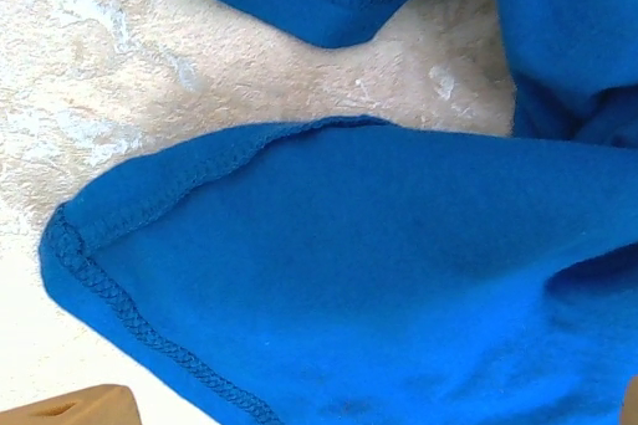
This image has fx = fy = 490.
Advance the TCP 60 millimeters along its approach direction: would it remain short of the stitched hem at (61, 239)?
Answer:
No
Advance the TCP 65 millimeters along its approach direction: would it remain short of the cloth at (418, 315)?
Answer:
No
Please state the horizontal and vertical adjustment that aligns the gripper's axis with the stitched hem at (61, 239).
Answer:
77 millimeters to the left, 17 millimeters up
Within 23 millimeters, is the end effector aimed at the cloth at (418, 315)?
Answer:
Yes
